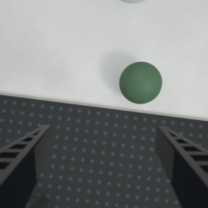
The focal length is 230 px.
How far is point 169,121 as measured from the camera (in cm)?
116.6

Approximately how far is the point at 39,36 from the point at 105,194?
3.267 ft

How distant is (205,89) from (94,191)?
968 mm

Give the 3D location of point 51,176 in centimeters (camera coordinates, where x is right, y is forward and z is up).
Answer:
(-25.6, 110.6, -35.1)

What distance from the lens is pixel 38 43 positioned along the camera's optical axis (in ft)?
0.841

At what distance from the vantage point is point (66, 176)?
110.9 cm

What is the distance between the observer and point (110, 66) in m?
0.257

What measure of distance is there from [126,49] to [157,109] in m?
0.075

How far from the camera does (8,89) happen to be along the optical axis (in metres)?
0.248

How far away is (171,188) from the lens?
1.126 meters

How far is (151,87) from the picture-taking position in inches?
8.45

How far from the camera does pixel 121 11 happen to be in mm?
265

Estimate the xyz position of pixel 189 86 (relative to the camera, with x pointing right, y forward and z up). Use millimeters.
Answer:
(94, 258, 19)
